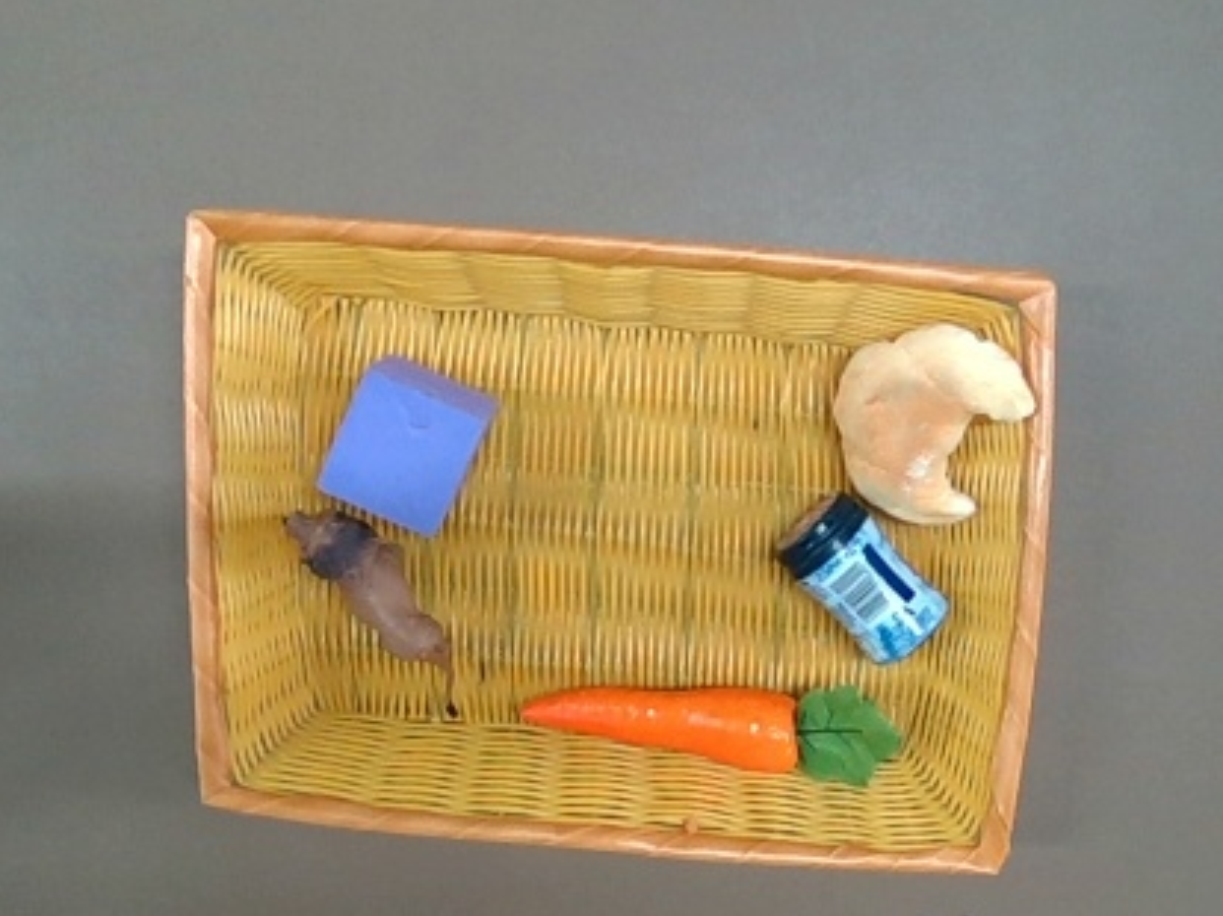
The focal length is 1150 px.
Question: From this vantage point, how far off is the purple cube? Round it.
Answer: 20 inches

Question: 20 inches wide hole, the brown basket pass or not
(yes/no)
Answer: yes

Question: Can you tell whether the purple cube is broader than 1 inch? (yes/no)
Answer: yes

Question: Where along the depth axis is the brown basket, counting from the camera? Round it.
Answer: 22 inches

